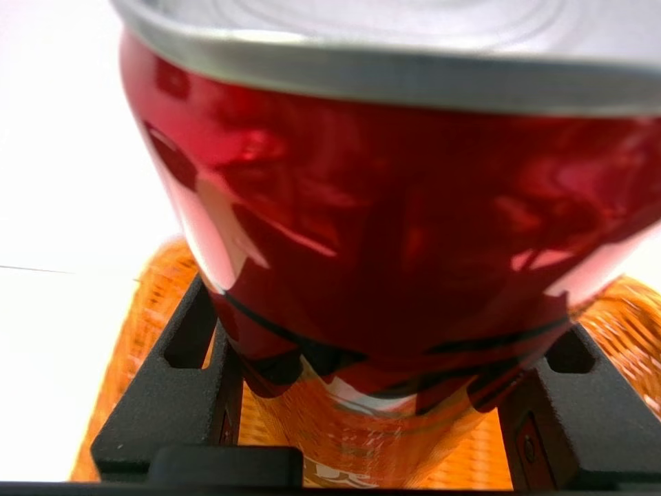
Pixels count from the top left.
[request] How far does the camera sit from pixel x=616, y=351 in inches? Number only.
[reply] 9.9
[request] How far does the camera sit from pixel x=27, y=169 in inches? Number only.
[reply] 9.3
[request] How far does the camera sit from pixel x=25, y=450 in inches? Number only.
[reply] 11.7
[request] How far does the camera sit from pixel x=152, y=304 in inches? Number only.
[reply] 10.0
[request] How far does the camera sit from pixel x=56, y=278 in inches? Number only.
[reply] 14.4
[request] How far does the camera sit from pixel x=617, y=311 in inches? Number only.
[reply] 9.7
